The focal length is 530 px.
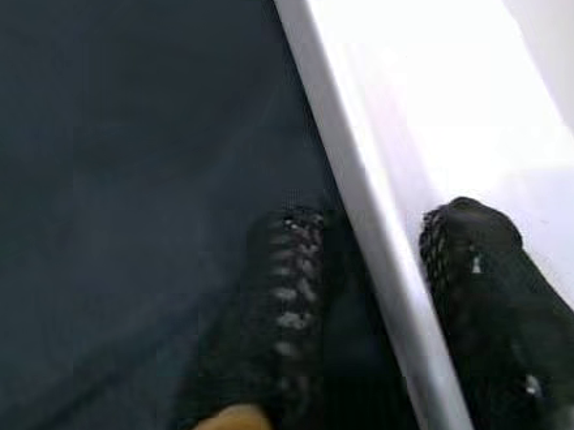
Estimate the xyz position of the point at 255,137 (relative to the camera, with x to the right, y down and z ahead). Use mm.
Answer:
(-7, -18, 118)

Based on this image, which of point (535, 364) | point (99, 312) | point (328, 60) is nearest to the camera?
point (535, 364)

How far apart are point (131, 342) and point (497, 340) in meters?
0.070

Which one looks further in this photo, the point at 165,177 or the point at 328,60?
the point at 165,177

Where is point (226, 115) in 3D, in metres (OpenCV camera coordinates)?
(-0.014, -0.023, 0.123)

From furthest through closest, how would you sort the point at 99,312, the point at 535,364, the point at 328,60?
1. the point at 99,312
2. the point at 328,60
3. the point at 535,364

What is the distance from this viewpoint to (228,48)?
0.424ft

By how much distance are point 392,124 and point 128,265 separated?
2.61 inches

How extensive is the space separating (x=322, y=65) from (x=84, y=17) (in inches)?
3.13

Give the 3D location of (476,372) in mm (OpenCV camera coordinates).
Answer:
(22, 18, 61)

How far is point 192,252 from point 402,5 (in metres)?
0.086

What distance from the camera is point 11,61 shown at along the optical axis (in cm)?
12.5

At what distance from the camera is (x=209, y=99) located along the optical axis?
124mm

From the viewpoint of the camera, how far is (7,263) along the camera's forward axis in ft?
0.358

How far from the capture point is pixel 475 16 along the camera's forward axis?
0.439 feet

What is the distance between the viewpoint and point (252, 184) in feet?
0.358

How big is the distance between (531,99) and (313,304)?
3.64 inches

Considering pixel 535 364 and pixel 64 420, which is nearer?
pixel 535 364

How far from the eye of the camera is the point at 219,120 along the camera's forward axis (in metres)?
0.122

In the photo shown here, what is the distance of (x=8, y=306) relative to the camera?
10.6 cm

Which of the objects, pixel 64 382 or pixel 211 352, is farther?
pixel 64 382

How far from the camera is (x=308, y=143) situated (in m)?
0.114

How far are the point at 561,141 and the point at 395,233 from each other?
0.246ft
